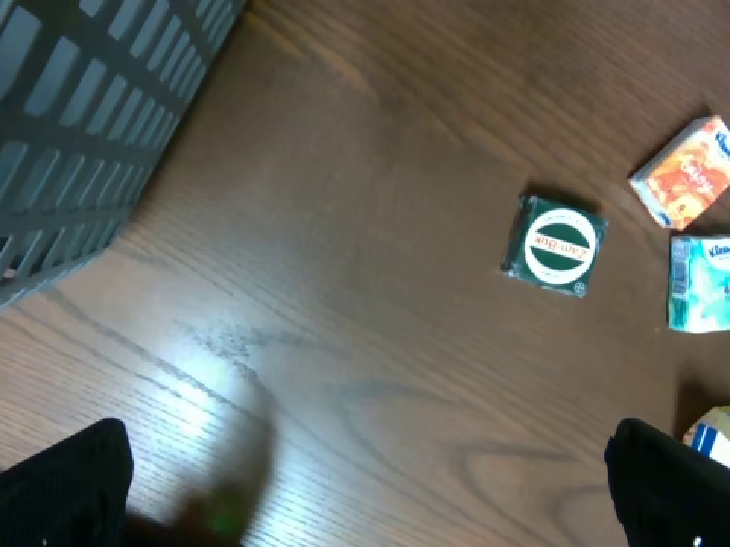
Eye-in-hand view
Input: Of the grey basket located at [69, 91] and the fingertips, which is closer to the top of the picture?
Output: the grey basket located at [69, 91]
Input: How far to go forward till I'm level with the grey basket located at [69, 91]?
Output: 11.0 cm
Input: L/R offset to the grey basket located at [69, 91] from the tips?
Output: left by 10.2 cm
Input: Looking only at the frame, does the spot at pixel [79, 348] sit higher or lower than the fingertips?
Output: higher
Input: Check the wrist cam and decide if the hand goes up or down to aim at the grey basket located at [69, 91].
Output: up
